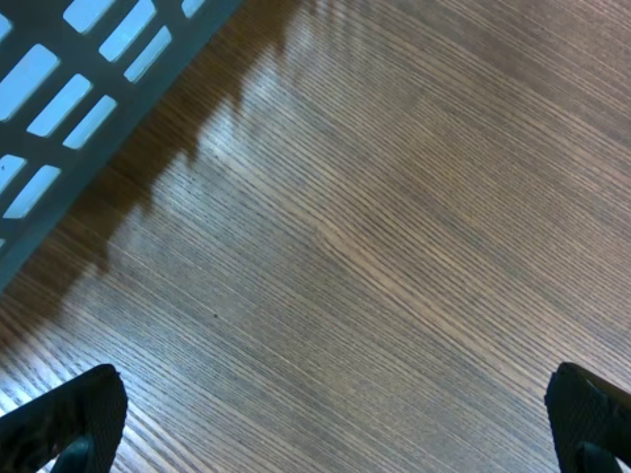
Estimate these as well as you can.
the spot at pixel <477, 422> observed depth (cm): 21.1
the spot at pixel <412, 83> range from camera (cm): 22.7
estimated depth of the spot at pixel <142, 359> (cm): 22.3
distance from camera to the spot at pixel <157, 137> (cm): 23.1
measured distance the spot at pixel <246, 153> to the spot at pixel <477, 422> (cm): 18.4
the spot at pixel <246, 153> depth (from camera) (cm): 22.8
